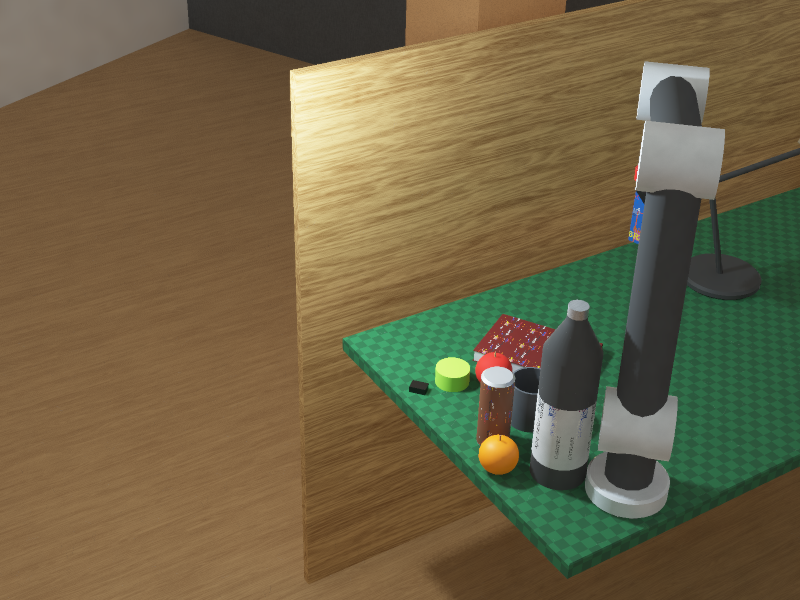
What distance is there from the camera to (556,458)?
1792 mm

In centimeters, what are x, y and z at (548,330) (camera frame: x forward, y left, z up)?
(214.5, -26.8, -5.5)

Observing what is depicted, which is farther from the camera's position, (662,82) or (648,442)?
(662,82)

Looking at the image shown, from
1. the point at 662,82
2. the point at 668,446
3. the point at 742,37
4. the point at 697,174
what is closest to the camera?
the point at 697,174

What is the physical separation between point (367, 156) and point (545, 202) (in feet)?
1.578

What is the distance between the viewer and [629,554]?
108.71 inches

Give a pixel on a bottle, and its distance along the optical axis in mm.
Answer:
(566, 401), 1731 mm

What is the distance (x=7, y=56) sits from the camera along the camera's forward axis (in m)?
4.683

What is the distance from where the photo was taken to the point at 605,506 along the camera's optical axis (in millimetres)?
1777

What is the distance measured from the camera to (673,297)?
5.359 ft

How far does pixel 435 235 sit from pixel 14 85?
117.74 inches

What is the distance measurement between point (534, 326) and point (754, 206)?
74.2cm

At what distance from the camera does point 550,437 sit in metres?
1.777

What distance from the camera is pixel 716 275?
232.6cm

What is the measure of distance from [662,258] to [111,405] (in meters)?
1.957

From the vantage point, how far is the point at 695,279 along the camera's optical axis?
231.2 cm

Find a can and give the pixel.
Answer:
(495, 403)

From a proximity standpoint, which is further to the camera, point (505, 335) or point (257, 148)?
point (257, 148)

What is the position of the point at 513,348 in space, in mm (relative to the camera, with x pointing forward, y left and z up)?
(2096, -200, -85)
